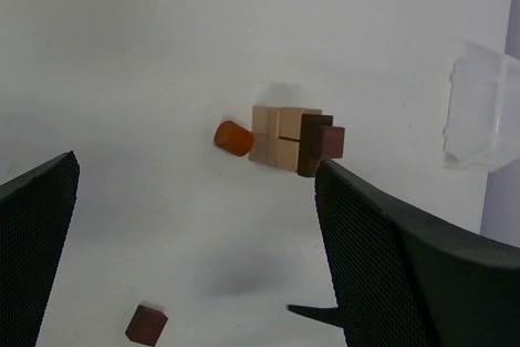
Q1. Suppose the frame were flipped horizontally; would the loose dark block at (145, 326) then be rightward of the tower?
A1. Yes.

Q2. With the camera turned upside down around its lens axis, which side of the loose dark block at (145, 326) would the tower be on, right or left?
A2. Left.

